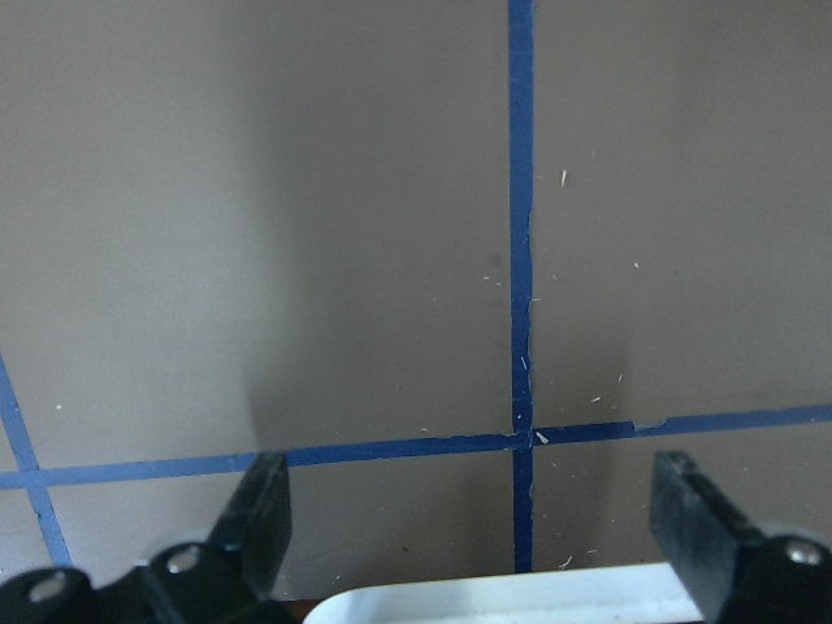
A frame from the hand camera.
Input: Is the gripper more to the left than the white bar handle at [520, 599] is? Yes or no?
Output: Yes.
